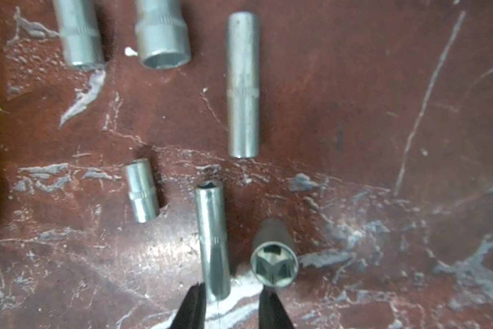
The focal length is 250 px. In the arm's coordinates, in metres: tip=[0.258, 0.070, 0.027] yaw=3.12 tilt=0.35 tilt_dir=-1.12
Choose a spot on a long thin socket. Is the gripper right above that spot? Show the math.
Long thin socket: pixel (244, 27)
Spot straight below the gripper: (238, 268)
Error right in the image ≈ 0.003 m
Error up in the image ≈ 0.092 m
Image right, in the arm's axes = (cos(yaw), sin(yaw)) = (cos(3.12), sin(3.12)) = (-1.000, 0.022)
Image up, in the arm's axes = (-sin(yaw), cos(yaw)) = (-0.022, -1.000)
Move = error right * image right + error up * image up = 0.003 * (-1.000, 0.022) + 0.092 * (-0.022, -1.000) = (-0.005, -0.092) m
Target = tip + move = (0.258, 0.070) + (-0.005, -0.092) = (0.253, -0.022) m
Length of the move = sqrt((-0.005)^2 + (-0.092)^2) = 0.092 m
Lined up (within 0.02 m)? 0.092 >= 0.02, so no
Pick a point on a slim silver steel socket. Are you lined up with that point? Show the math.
Slim silver steel socket: pixel (138, 171)
Spot straight below the gripper: (238, 268)
Error right in the image ≈ -0.041 m
Error up in the image ≈ 0.043 m
Image right, in the arm's axes = (cos(yaw), sin(yaw)) = (cos(3.12), sin(3.12)) = (-1.000, 0.022)
Image up, in the arm's axes = (-sin(yaw), cos(yaw)) = (-0.022, -1.000)
Move = error right * image right + error up * image up = -0.041 * (-1.000, 0.022) + 0.043 * (-0.022, -1.000) = (0.040, -0.044) m
Target = tip + move = (0.258, 0.070) + (0.040, -0.044) = (0.298, 0.026) m
Length of the move = sqrt(0.040^2 + (-0.044)^2) = 0.059 m
Lined up (within 0.02 m)? 0.059 >= 0.02, so no
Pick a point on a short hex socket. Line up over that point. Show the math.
Short hex socket: pixel (273, 258)
Spot straight below the gripper: (238, 268)
Error right in the image ≈ 0.015 m
Error up in the image ≈ 0.015 m
Image right, in the arm's axes = (cos(yaw), sin(yaw)) = (cos(3.12), sin(3.12)) = (-1.000, 0.022)
Image up, in the arm's axes = (-sin(yaw), cos(yaw)) = (-0.022, -1.000)
Move = error right * image right + error up * image up = 0.015 * (-1.000, 0.022) + 0.015 * (-0.022, -1.000) = (-0.015, -0.015) m
Target = tip + move = (0.258, 0.070) + (-0.015, -0.015) = (0.243, 0.055) m
Length of the move = sqrt((-0.015)^2 + (-0.015)^2) = 0.021 m
Lined up to begin with (within 0.02 m)? 0.021 >= 0.02, so no
